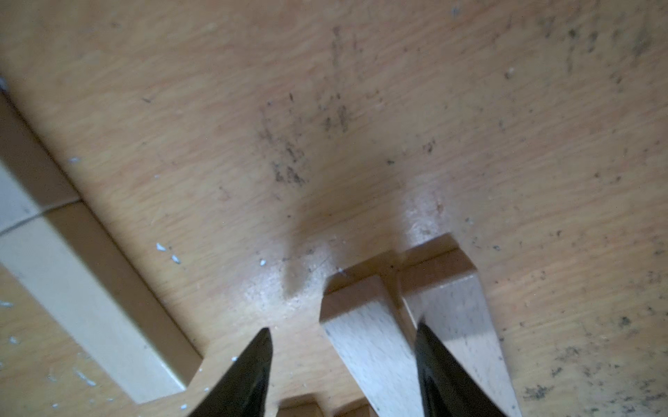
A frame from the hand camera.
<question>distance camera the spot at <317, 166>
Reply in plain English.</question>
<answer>Maybe 8.5 cm.</answer>
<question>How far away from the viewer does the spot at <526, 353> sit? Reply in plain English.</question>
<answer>11.0 cm from the camera.</answer>
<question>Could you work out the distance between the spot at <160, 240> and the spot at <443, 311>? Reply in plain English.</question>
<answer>Straight line: 11.6 cm.</answer>
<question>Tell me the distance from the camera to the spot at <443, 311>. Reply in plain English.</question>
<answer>It's about 8.9 cm away.</answer>
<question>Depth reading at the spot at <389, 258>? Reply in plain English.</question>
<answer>I'd estimate 9.5 cm.</answer>
